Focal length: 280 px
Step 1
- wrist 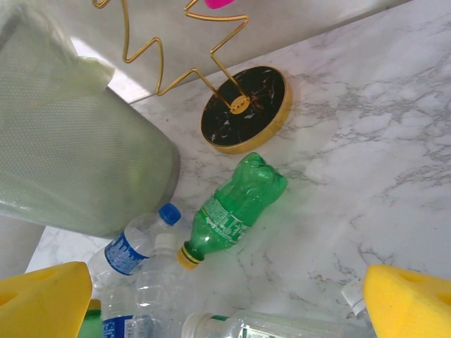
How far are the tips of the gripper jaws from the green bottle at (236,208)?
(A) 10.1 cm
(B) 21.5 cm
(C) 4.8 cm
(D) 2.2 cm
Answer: B
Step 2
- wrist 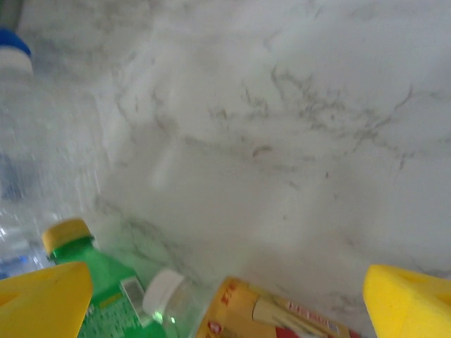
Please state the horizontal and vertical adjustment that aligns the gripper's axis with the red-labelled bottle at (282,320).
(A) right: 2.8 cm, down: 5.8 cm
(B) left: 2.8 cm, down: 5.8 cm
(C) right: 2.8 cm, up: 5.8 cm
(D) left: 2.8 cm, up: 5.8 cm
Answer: A
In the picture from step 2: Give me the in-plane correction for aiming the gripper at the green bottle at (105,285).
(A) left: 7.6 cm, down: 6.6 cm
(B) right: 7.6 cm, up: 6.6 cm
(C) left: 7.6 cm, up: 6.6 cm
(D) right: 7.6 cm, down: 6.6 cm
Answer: A
